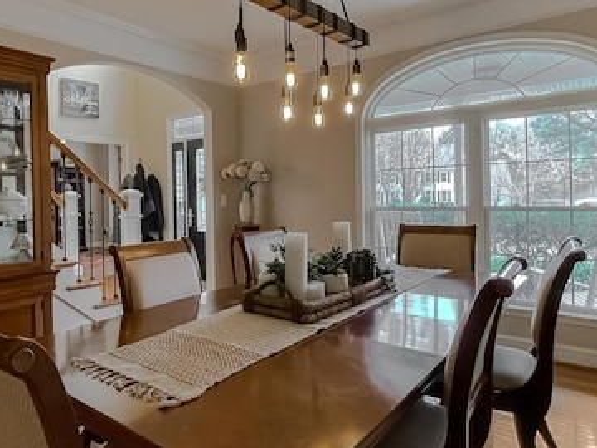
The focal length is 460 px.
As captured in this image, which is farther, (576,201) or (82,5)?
(576,201)

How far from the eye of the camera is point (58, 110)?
5.72m

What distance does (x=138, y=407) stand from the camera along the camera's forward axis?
105 centimetres

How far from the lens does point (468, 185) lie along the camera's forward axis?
152 inches

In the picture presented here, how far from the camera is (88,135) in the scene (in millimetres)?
6123

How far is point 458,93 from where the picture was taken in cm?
390

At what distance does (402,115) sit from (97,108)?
440cm

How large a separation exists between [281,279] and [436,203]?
242 centimetres

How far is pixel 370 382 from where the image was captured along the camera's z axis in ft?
4.19

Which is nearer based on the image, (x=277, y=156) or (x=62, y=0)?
(x=62, y=0)

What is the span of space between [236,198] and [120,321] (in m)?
3.14

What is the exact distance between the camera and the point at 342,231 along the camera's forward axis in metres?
2.39

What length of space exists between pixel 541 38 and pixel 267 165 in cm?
235

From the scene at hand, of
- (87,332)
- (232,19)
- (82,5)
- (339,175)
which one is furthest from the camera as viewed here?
(339,175)

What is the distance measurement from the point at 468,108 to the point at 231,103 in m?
2.18

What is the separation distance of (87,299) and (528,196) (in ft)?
11.3

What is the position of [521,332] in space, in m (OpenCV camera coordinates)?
(1.56, 0.78, 3.79)

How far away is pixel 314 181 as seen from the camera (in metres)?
4.39

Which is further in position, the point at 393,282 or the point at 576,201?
the point at 576,201

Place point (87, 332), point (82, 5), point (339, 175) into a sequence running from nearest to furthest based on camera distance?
point (87, 332)
point (82, 5)
point (339, 175)

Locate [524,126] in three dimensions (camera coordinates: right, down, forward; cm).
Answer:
(157, -71, 369)

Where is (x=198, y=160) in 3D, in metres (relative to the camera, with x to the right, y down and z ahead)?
(-1.44, -0.90, 6.30)

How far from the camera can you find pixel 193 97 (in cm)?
427
